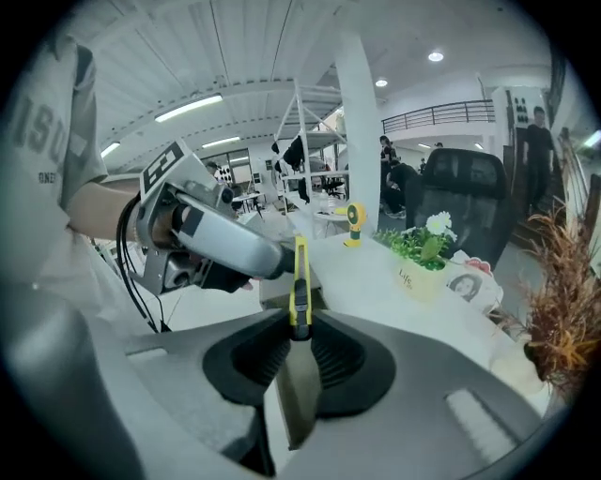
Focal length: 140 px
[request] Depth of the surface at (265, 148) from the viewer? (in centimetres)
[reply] Around 470.9cm.
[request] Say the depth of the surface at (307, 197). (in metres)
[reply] 1.431m or so.
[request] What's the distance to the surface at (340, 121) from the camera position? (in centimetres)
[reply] Somewhere near 127.7cm.
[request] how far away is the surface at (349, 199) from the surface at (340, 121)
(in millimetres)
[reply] roughly 904mm
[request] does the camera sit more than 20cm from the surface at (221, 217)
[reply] No
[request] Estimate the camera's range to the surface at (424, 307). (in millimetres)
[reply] Maybe 226mm.
